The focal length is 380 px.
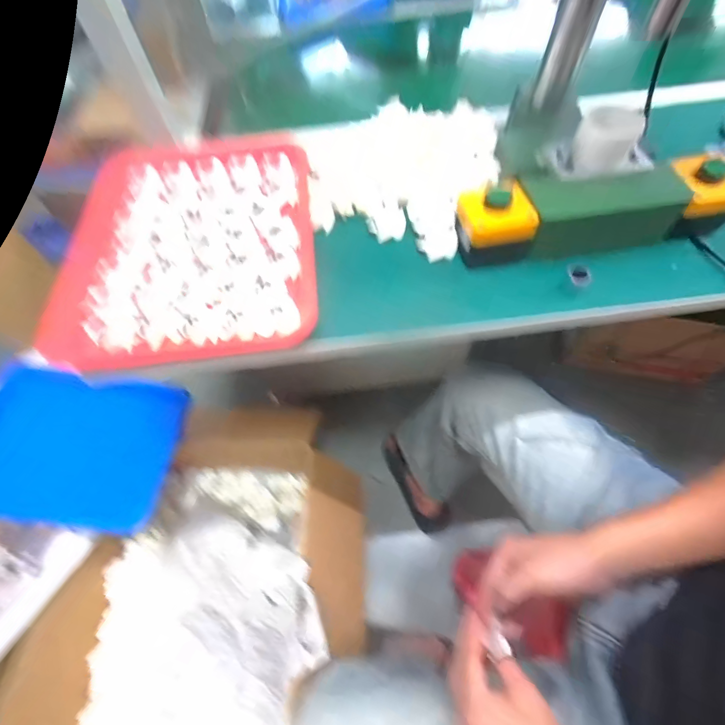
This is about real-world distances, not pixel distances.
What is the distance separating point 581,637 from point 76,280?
2.106 ft

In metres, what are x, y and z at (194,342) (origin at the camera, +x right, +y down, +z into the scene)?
(-0.168, -0.020, 0.380)

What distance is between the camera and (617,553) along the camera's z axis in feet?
1.147

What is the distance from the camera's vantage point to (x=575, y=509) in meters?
0.493

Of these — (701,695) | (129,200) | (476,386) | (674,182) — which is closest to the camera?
(701,695)

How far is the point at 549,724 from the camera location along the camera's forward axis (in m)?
0.320

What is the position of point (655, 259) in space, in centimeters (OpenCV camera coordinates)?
(33.2, -11.7, 43.1)

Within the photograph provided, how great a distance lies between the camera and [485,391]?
59.0 centimetres

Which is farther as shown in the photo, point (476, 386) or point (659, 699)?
point (476, 386)

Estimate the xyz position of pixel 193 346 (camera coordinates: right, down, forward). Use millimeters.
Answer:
(-161, -15, 361)

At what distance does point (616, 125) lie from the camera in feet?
1.214

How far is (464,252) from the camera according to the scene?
433mm

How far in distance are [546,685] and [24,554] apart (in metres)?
0.748

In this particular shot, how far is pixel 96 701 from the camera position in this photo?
0.658m

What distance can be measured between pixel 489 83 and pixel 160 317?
4.242ft

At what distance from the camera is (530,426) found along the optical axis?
0.530m

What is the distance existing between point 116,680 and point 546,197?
100.7cm

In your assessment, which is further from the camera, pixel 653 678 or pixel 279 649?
pixel 279 649

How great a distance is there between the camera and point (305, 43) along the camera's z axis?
840mm

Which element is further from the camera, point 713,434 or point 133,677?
point 713,434

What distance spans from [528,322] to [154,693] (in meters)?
0.880

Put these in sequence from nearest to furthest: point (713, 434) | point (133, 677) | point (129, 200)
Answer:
1. point (129, 200)
2. point (133, 677)
3. point (713, 434)

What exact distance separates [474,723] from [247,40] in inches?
46.61
